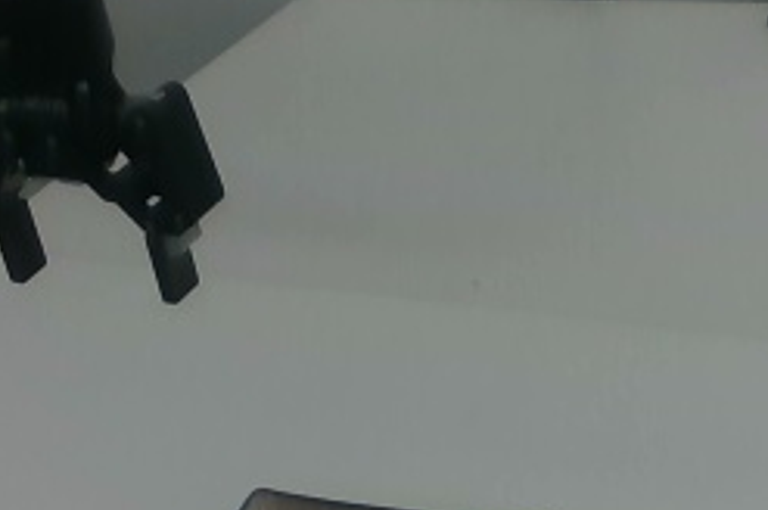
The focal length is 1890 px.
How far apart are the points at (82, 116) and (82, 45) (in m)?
0.03
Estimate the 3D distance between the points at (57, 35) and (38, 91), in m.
0.03
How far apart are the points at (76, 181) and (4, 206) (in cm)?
6.2
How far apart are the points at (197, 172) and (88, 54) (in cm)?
7.0
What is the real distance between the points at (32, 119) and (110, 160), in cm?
3.8
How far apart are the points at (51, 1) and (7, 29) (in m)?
0.02
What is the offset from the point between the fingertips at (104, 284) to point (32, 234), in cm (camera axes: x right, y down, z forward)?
-3.8, -2.5, 1.6
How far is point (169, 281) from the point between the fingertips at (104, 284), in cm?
5.2
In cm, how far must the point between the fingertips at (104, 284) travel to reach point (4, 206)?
6.0
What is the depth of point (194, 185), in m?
0.85
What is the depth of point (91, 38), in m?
0.81
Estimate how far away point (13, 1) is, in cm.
78.6
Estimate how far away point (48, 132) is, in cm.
83.2
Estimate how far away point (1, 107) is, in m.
0.85
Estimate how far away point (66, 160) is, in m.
0.84
